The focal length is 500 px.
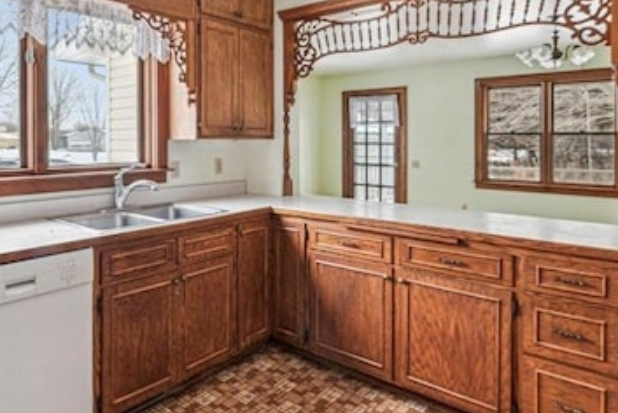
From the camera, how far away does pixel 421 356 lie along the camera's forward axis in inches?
104

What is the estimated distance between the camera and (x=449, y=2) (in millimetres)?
2804

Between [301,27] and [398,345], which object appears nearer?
[398,345]

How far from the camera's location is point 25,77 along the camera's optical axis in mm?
2426

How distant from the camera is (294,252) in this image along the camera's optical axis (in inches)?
119

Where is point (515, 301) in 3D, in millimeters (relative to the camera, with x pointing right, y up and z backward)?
(883, -405, -2362)

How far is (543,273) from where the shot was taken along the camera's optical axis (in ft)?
7.50

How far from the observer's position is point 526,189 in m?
6.64

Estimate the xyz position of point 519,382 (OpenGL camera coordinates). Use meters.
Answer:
(0.90, -0.76, -2.39)

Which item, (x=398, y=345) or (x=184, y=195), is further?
(x=184, y=195)

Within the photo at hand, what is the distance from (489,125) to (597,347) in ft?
16.3

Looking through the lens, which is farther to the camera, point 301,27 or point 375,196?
point 375,196

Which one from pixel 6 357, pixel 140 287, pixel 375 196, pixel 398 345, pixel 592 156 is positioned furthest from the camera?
pixel 375 196

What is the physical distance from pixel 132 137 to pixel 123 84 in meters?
0.34

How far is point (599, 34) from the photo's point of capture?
8.10 feet

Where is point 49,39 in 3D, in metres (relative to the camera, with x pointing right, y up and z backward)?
(-1.32, 0.85, -2.30)

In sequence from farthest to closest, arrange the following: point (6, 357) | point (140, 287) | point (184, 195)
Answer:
point (184, 195) > point (140, 287) > point (6, 357)

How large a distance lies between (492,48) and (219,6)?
12.8 ft

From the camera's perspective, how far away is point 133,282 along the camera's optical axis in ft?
7.43

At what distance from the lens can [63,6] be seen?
2291 millimetres

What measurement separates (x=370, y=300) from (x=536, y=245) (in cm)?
87

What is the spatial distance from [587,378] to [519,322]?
30 centimetres

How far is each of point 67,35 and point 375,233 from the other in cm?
192
